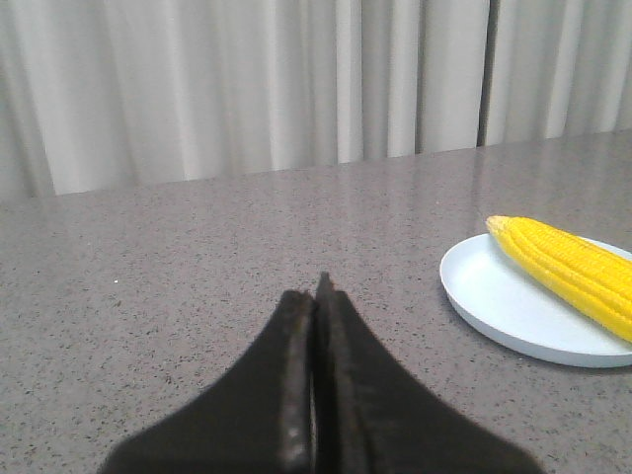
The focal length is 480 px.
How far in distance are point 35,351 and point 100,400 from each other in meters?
0.09

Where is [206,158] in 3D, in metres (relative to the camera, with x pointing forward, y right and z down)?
(0.730, -0.166, -0.085)

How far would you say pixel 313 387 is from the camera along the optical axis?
0.11m

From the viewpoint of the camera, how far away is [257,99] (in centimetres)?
72.4

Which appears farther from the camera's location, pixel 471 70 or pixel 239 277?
pixel 471 70

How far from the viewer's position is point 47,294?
451 millimetres

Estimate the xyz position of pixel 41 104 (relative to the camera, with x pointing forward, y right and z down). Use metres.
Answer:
(0.648, -0.365, -0.147)

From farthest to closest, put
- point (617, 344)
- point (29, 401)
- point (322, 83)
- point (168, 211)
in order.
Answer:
point (322, 83) > point (168, 211) > point (617, 344) > point (29, 401)

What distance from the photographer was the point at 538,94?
2.752 ft

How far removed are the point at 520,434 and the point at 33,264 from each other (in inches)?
18.70

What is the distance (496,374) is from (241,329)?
0.632ft

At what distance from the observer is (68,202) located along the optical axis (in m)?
0.66

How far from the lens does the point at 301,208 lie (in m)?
0.61

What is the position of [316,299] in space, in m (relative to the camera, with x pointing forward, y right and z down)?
(0.125, 0.000, 0.022)

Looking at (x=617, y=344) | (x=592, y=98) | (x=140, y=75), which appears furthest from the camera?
(x=592, y=98)

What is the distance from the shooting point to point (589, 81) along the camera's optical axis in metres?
0.85

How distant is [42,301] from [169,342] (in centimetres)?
14.7

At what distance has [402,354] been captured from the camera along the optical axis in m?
0.35

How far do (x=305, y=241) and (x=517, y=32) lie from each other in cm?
52.3

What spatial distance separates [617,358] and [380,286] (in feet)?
0.61

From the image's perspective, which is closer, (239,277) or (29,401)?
(29,401)

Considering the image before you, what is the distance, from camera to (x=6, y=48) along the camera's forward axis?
2.068 ft

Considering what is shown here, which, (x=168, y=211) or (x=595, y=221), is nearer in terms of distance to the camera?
(x=595, y=221)
